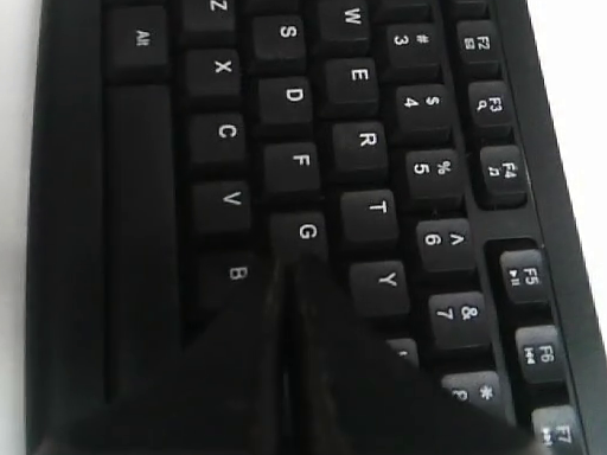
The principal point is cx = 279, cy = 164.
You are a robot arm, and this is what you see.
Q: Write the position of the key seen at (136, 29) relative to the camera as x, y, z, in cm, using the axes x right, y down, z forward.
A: (-4.0, -3.8, 16.3)
